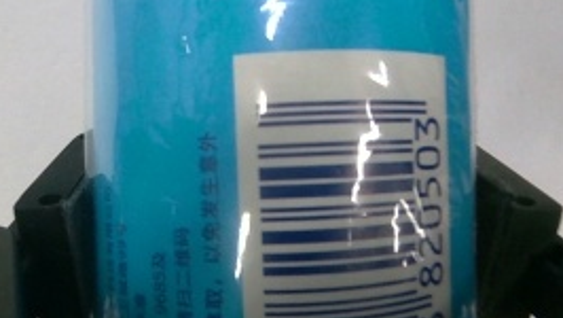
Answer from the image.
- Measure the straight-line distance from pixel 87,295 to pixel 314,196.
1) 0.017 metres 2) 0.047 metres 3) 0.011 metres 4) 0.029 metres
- 2)
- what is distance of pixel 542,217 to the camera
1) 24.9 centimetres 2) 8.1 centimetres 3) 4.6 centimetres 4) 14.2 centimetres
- 2)
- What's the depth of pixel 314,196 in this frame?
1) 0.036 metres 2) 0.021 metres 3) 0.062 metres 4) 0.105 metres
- 3)
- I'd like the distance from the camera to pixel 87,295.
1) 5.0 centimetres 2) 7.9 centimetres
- 2)
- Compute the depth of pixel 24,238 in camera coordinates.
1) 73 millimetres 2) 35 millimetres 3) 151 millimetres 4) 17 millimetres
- 1)
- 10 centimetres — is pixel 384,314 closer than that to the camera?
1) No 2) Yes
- 2)
